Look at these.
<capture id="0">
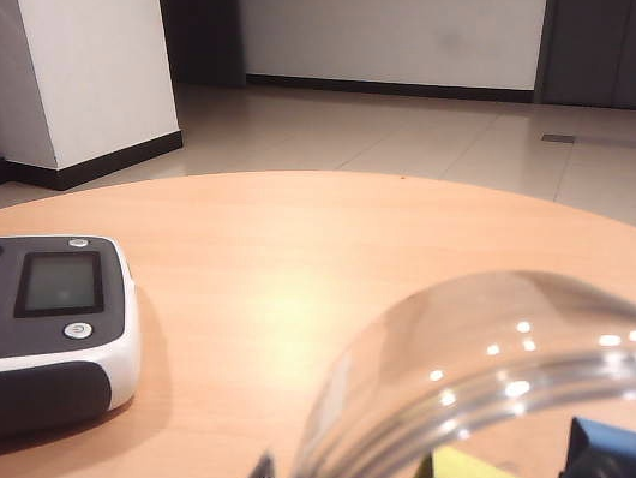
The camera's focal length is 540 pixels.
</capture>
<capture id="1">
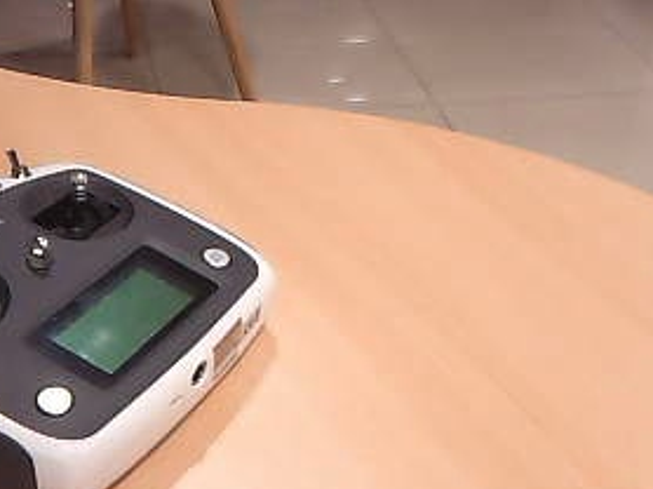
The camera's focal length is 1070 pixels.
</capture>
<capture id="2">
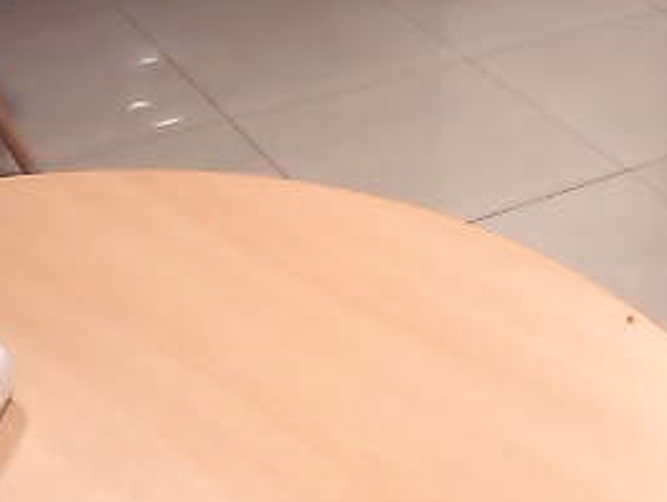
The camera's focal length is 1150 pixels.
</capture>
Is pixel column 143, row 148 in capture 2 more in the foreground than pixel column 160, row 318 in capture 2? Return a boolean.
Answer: false
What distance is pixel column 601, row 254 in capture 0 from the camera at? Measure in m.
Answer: 0.45
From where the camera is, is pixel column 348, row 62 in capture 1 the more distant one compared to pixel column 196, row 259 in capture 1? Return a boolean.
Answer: true
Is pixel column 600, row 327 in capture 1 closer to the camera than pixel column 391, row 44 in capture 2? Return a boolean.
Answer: true
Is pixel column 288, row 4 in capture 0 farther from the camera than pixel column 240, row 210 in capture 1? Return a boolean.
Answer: true
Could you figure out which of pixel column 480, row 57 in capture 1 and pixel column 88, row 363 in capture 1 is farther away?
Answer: pixel column 480, row 57 in capture 1
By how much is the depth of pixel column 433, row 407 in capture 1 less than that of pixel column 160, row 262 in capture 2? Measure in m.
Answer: 0.24
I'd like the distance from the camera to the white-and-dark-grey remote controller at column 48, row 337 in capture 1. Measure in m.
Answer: 0.45
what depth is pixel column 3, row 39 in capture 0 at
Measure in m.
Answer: 2.75
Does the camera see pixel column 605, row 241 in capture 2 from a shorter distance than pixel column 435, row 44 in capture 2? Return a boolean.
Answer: true
